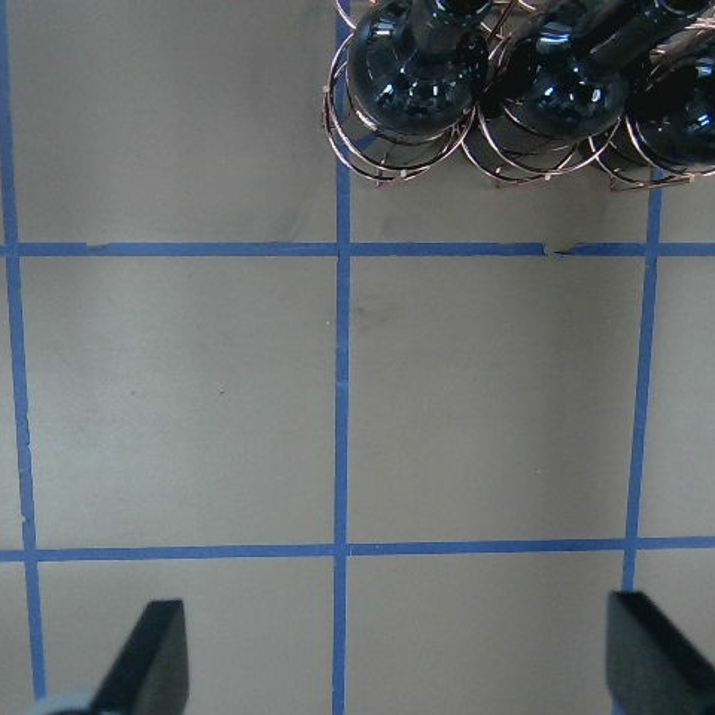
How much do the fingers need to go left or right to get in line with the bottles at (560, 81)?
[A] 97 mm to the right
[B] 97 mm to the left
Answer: A
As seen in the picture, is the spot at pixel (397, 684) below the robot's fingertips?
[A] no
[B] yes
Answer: B
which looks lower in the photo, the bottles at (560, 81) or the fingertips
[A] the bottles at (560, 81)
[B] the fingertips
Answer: B
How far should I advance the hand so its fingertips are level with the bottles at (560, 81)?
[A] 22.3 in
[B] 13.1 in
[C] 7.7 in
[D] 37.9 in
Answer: C
